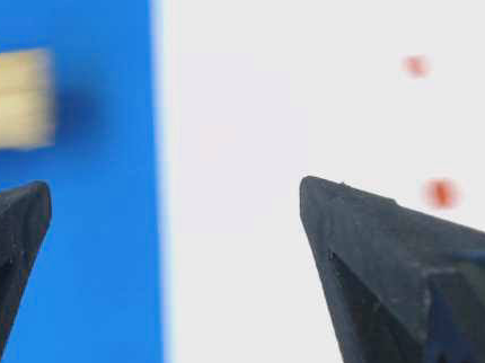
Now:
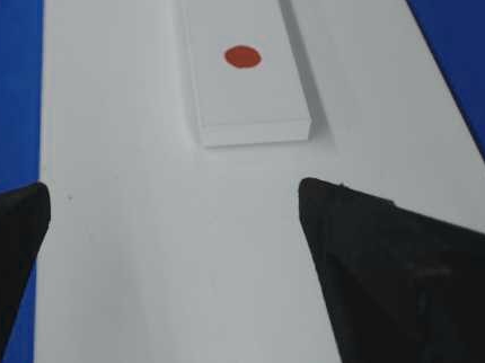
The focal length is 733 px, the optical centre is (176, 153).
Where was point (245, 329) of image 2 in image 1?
out of view
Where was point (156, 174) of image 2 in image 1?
out of view
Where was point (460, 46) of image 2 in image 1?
out of view
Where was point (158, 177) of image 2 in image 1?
out of view
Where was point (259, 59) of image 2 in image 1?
out of view
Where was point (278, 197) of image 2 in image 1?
out of view
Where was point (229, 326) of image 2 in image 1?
out of view
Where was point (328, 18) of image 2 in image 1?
out of view
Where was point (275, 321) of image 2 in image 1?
out of view
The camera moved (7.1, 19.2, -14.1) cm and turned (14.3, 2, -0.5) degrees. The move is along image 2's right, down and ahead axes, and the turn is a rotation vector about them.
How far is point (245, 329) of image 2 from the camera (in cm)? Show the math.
Same point in image 1: out of view, so can't triangulate
Estimated depth ~ 32.3 cm
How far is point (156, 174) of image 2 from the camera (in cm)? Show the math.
Same point in image 1: out of view, so can't triangulate
Estimated depth ~ 38.3 cm
